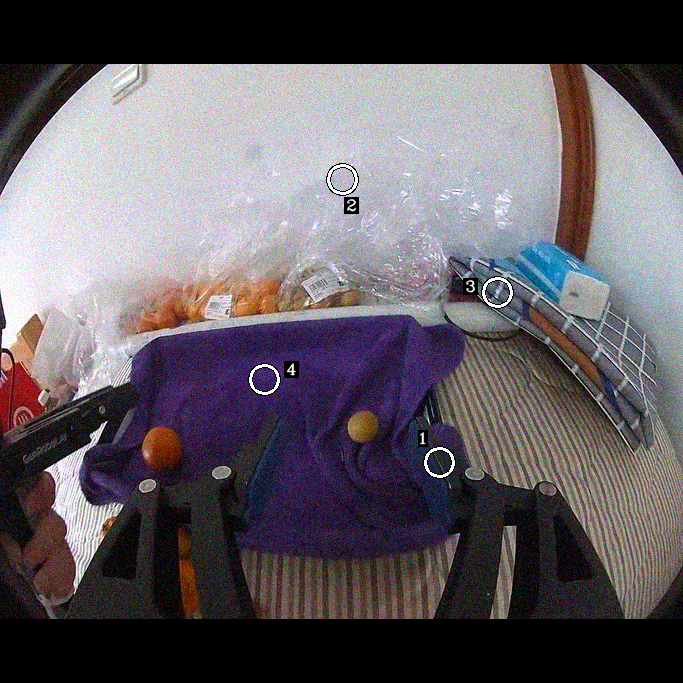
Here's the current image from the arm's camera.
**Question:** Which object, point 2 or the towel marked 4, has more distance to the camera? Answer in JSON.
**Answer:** {"value": "point 2"}

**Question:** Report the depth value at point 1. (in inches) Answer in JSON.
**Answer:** {"value_in": 3.2}

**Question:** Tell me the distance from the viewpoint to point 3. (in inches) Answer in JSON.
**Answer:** {"value_in": 9.9}

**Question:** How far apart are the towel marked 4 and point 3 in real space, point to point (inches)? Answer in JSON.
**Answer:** {"value_in": 10.6}

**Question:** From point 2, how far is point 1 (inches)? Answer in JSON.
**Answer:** {"value_in": 14.0}

